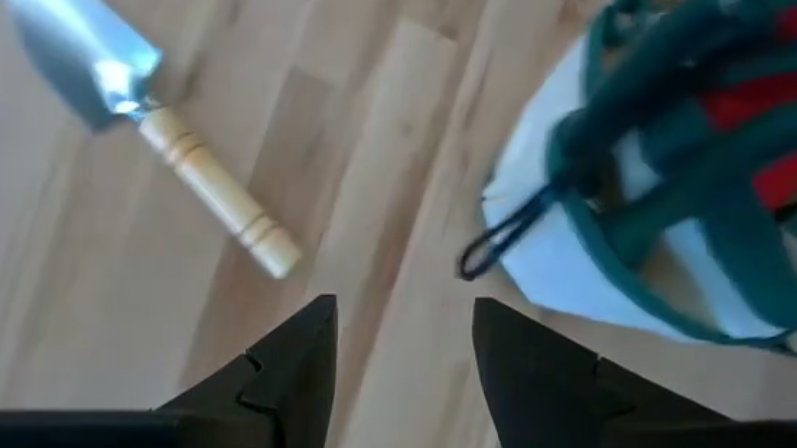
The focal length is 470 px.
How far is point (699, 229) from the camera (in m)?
0.142
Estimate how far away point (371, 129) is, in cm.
24.7
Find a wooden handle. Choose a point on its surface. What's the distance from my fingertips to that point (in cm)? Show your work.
Where the fingertips would meet: pixel (406, 325), depth ≈ 11.0 cm
Wooden handle: pixel (172, 138), depth ≈ 21.3 cm
Forward = object depth - fingertip depth = 21.3 - 11.0 = 10.3 cm
Right of the fingertips ≈ -9.7 cm
Down from the fingertips ≈ -6.7 cm
Straight-line distance = √(forward² + right² + down²) = √(10.3² + (-9.7)² + (-6.7)²) = 15.7 cm
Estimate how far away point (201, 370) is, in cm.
22.8
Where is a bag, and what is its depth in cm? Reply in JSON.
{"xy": [653, 204], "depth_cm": 14.6}
